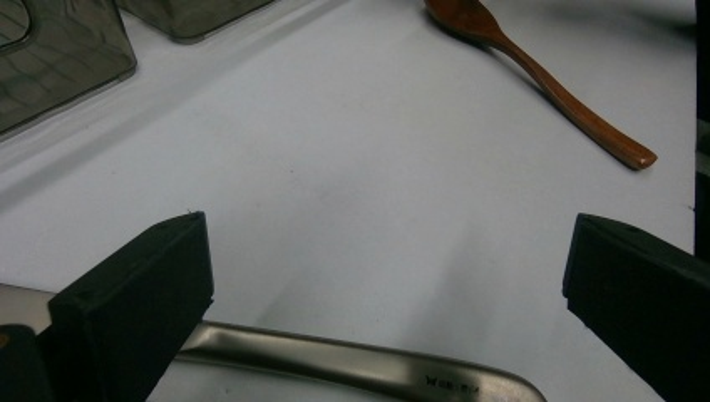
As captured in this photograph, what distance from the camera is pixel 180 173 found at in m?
0.147

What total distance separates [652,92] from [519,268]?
0.617 ft

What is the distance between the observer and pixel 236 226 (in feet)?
0.448

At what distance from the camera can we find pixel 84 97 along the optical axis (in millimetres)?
162

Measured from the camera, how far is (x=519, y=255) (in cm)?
14.8

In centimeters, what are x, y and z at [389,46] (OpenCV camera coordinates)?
(2.1, -9.6, 22.4)

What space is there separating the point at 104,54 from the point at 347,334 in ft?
0.519

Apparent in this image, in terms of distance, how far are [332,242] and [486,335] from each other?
0.210ft

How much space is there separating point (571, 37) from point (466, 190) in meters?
0.192

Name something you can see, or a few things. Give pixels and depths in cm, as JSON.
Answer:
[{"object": "metal utensil handle", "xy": [352, 372], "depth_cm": 10.8}, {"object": "wooden spoon", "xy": [543, 76], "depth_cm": 21.2}]

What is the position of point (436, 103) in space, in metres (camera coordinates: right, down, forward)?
(0.044, -0.053, 0.198)

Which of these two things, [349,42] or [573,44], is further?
[573,44]

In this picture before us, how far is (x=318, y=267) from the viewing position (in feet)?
0.433

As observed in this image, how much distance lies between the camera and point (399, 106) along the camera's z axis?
0.192 metres

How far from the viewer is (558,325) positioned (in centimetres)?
13.2

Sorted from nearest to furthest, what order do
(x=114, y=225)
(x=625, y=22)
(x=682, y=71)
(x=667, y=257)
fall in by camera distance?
1. (x=667, y=257)
2. (x=114, y=225)
3. (x=682, y=71)
4. (x=625, y=22)

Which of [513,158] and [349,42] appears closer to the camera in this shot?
[513,158]

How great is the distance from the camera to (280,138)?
16.6 centimetres
